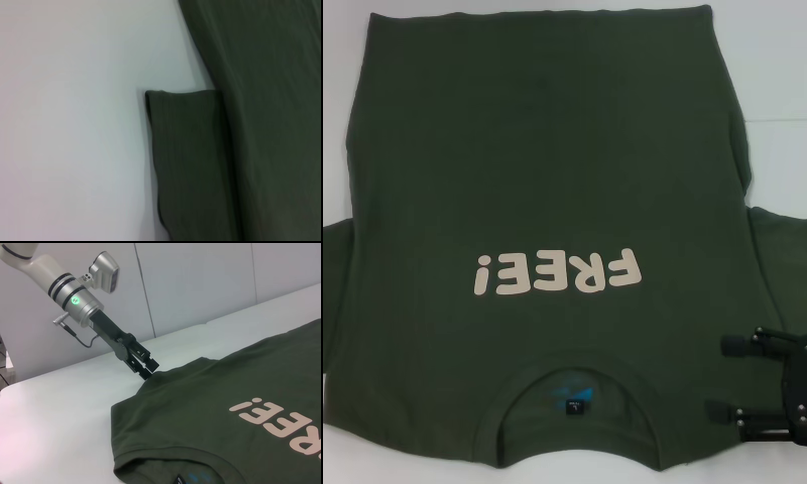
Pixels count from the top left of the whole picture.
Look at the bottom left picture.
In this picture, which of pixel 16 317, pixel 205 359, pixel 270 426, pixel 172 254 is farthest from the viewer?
pixel 172 254

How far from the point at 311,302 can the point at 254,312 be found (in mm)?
160

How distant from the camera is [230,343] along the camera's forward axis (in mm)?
711

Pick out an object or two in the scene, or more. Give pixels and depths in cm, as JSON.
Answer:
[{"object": "pale wall", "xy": [200, 288], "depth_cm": 94.9}]

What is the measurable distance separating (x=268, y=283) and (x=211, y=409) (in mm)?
741

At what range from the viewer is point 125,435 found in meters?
0.421

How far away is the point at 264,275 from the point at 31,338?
751 mm

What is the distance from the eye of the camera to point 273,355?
0.583 meters

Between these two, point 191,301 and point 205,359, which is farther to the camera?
point 191,301

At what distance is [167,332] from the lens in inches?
37.25

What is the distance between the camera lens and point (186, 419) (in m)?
0.433

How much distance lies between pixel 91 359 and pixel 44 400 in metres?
0.233

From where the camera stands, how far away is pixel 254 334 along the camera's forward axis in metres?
0.733

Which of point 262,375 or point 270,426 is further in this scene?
point 262,375

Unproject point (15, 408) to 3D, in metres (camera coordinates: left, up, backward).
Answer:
(0.294, -0.088, -0.609)

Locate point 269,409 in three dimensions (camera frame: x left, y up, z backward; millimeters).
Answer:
(-143, -61, -412)

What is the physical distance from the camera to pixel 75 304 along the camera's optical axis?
52.7 cm

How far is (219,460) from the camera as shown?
337 mm
